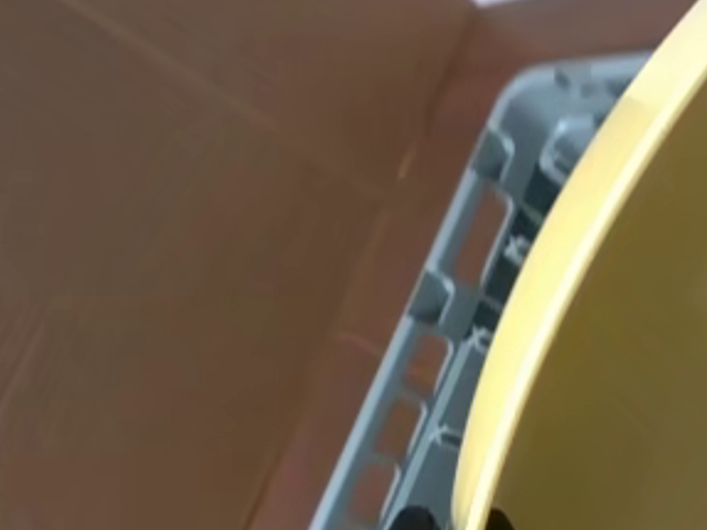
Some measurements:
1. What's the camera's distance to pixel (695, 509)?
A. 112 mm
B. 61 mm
A. 112 mm
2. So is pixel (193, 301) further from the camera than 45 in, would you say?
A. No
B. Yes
A. No
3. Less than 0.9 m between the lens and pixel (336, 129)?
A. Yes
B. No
A. Yes
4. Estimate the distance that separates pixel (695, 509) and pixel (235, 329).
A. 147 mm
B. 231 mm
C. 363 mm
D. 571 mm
D. 571 mm
